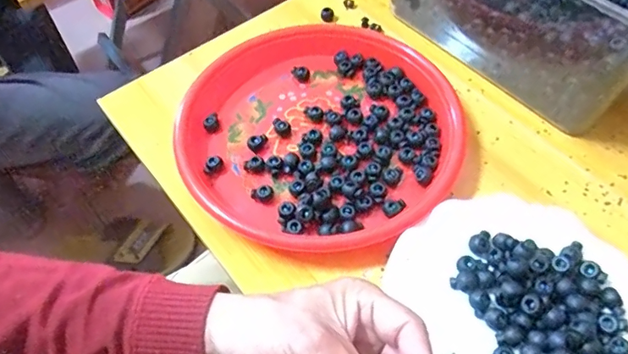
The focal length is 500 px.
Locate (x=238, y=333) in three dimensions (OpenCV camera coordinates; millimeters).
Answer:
(-42, 86, 273)

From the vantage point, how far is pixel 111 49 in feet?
4.052

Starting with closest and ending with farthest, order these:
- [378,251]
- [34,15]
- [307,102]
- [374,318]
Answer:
[374,318], [378,251], [307,102], [34,15]

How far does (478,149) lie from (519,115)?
2.47 inches

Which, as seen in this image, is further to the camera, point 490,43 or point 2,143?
point 2,143

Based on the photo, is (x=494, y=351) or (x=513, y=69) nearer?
(x=494, y=351)

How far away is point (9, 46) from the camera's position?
3.654ft

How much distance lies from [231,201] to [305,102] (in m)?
0.127

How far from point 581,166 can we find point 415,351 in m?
0.283

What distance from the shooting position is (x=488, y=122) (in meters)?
0.474

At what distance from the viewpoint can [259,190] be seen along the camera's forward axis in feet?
1.394

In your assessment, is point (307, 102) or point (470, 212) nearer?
point (470, 212)

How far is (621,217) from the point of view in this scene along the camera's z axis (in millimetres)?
415

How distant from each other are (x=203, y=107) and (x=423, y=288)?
0.860 feet

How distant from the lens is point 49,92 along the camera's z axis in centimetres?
68.0

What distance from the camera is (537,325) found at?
0.348 m

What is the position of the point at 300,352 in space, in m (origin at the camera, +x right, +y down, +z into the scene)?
(-0.007, 0.090, 0.253)

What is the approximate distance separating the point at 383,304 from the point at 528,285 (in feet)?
0.456

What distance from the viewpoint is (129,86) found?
1.725 feet

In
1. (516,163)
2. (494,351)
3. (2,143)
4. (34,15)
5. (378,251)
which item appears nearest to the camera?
(494,351)

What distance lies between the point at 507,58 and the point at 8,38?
1079 millimetres

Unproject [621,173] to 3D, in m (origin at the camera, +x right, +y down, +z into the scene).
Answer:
(0.272, -0.003, 0.439)

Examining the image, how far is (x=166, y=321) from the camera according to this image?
28.9 cm
